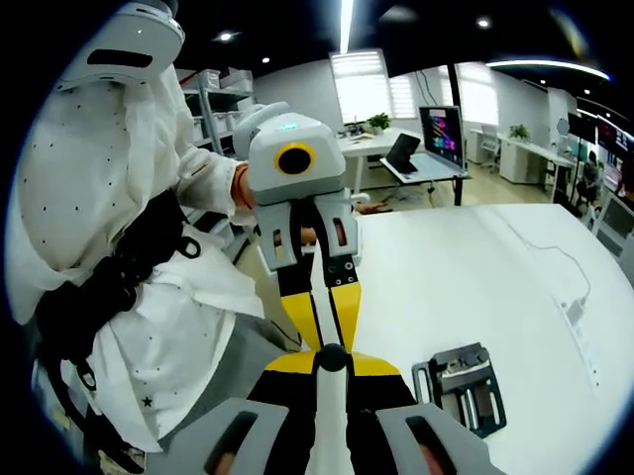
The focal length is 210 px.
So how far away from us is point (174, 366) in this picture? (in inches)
Maybe 5.6 inches.
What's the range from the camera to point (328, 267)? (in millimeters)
150 millimeters, roughly.
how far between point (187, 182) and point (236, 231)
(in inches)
Looks like 77.0 inches.
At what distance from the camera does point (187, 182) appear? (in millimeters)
Depth: 239 millimeters.
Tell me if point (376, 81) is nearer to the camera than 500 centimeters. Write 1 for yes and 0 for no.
1
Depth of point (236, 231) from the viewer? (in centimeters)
Roughly 204.1 centimeters.
